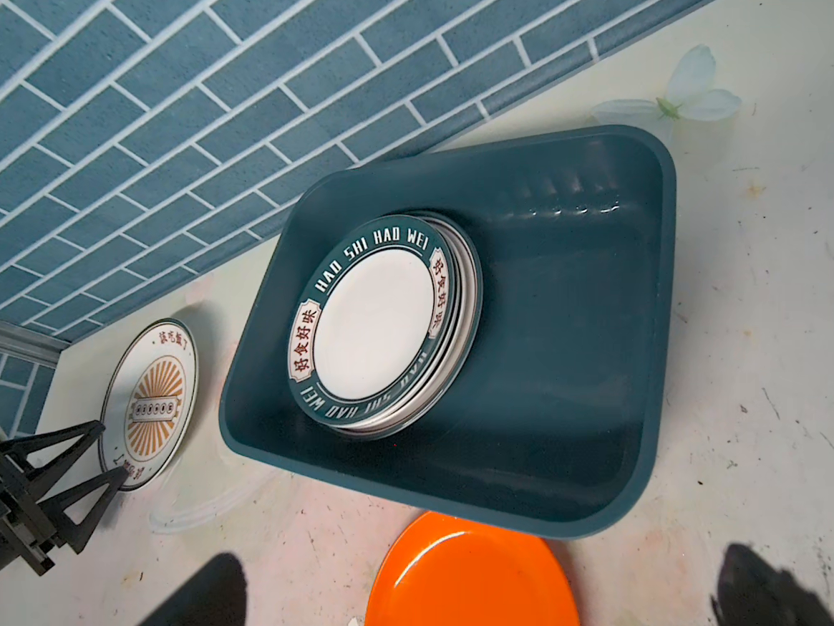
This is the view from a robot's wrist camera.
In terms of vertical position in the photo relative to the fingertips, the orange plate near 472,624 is further down.
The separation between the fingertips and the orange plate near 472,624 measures 10.4 inches.
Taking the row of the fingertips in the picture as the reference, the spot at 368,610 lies below it.
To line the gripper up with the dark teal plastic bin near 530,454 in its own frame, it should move 1.7 inches to the right and 6.2 inches down.
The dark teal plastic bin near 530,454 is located 10.0 inches from the end effector's fingertips.
